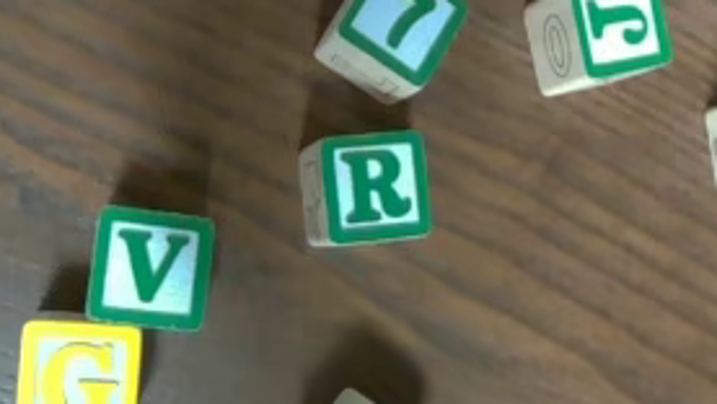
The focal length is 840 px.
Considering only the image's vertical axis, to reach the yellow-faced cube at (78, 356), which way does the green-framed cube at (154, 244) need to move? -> down
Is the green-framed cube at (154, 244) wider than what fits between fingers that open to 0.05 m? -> no
